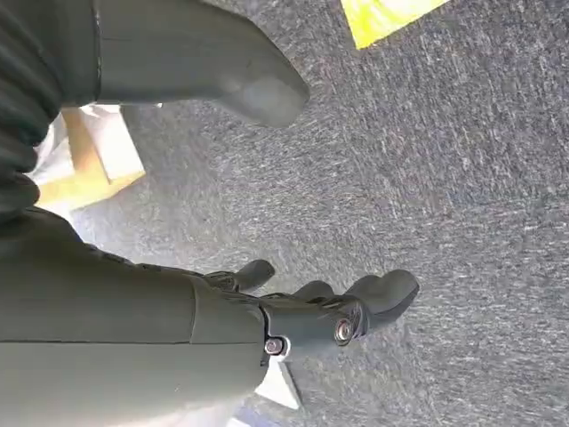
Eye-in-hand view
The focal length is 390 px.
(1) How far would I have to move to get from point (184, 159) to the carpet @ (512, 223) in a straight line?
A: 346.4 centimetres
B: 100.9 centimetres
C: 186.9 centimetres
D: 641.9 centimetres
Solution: B
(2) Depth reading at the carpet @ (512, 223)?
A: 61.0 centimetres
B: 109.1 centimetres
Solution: A
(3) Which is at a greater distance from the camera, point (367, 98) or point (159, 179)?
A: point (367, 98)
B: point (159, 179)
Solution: B
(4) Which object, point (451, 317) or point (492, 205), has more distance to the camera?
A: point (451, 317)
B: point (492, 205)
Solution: A
